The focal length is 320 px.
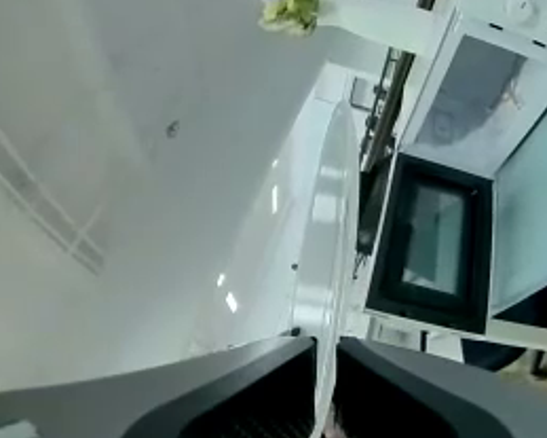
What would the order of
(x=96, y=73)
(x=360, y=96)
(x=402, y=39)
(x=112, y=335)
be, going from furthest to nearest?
(x=360, y=96) > (x=112, y=335) > (x=96, y=73) > (x=402, y=39)

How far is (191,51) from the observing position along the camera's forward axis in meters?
3.619

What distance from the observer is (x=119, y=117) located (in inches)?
124.74

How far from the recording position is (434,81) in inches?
19.06

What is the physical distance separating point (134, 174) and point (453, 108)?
11.202 ft

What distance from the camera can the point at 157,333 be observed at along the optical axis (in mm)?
3288

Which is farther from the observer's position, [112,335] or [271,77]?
[271,77]

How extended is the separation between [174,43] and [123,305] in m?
2.932

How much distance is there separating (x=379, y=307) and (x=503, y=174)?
1.328 ft

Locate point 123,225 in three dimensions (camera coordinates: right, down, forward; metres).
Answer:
(-1.644, 0.085, 3.453)

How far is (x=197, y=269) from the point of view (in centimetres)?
353.7

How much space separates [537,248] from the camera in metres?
0.413

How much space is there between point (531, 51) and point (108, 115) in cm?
349.8

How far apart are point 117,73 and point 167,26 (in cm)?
79.7

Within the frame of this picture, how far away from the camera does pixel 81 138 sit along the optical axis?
286.6 centimetres

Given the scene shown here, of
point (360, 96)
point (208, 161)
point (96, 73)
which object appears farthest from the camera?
point (360, 96)

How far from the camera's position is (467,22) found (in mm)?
373

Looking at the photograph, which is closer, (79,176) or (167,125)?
(79,176)

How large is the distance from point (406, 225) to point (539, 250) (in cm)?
25.1

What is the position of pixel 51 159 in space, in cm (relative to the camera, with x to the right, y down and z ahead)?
(-200.6, -48.4, 264.2)

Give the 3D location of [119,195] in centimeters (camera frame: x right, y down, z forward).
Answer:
(-171.0, -23.4, 346.3)

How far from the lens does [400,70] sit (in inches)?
44.81

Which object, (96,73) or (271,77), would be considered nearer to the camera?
(96,73)
